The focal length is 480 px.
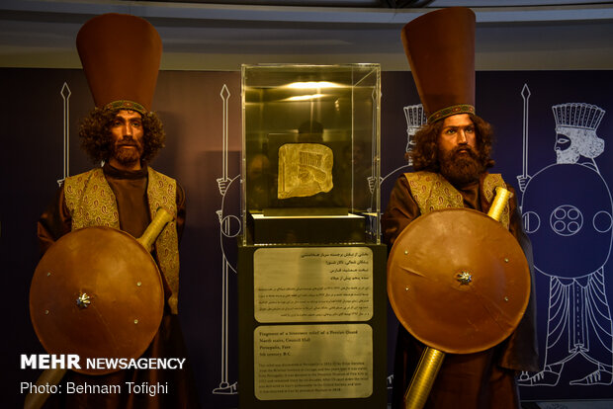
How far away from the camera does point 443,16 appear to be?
1868 millimetres

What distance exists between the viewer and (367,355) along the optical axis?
1608mm

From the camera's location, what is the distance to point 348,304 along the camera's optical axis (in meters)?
1.59

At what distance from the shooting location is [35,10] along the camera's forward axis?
252 cm

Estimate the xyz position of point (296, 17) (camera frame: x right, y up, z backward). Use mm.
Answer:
(-58, 1041, -2656)

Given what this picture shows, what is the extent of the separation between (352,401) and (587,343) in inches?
77.1

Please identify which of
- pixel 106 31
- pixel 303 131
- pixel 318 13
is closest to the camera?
pixel 303 131

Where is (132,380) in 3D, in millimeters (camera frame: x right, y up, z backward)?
(-698, -710, -1922)

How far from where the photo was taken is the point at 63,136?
8.79 ft

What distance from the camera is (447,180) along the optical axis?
1.99 m

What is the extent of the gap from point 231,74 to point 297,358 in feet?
5.77

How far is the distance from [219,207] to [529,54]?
2141mm

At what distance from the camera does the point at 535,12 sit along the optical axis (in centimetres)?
262

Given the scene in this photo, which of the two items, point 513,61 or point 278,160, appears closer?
point 278,160

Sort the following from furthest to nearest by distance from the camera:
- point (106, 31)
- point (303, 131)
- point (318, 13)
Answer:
point (318, 13)
point (106, 31)
point (303, 131)

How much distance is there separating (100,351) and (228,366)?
1.18 metres

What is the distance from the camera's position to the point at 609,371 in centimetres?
286

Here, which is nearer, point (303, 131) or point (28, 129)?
point (303, 131)

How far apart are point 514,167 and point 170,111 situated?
6.69 feet

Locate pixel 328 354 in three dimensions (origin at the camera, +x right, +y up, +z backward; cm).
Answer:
(7, -50, -159)

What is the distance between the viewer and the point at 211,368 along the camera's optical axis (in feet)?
9.06

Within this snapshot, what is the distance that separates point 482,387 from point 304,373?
0.73 metres

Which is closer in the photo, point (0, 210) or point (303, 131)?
point (303, 131)
